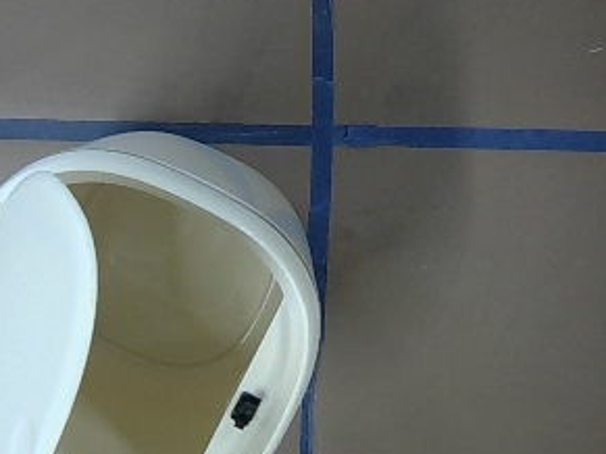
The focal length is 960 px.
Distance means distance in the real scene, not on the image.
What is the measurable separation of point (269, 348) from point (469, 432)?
0.186 meters

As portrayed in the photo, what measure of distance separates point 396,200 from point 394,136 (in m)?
0.031

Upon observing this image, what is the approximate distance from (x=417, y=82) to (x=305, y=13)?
0.201ft

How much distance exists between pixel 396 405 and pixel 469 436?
4.1 cm

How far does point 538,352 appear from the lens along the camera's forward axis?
0.478 m

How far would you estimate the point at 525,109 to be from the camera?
0.452 m

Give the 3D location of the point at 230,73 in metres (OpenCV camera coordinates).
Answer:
(-0.034, -0.071, 0.449)

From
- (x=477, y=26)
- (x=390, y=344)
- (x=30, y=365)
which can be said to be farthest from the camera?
(x=390, y=344)

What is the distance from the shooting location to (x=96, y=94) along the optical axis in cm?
45.2

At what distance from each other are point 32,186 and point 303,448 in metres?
0.238

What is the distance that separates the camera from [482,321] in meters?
0.474

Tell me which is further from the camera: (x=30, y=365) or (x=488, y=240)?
(x=488, y=240)

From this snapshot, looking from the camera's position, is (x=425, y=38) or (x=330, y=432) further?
(x=330, y=432)

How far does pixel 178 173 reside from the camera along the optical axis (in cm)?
32.7

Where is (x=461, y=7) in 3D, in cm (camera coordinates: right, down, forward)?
(7.3, -10.1, 44.2)

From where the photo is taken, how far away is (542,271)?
1.537 ft

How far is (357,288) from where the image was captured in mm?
471

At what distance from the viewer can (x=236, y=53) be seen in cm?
44.7

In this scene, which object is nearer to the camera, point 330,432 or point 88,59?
point 88,59

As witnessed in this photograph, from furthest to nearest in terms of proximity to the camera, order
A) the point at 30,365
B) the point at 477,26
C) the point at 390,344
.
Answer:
the point at 390,344
the point at 477,26
the point at 30,365

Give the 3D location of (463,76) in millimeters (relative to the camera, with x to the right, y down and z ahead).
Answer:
(75, -70, 449)

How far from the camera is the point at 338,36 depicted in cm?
44.5

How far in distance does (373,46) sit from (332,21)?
0.022 metres
